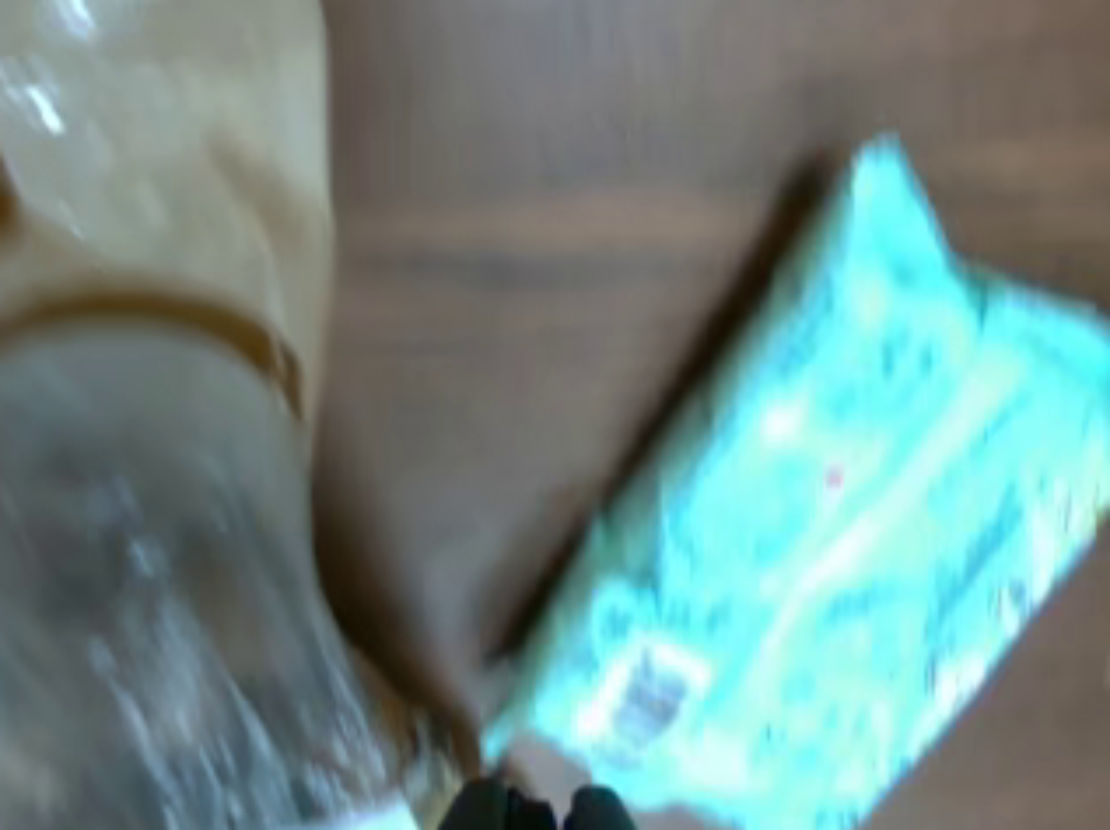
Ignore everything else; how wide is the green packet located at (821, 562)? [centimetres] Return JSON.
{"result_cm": 7.4}
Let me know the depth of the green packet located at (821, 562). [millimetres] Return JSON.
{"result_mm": 199}
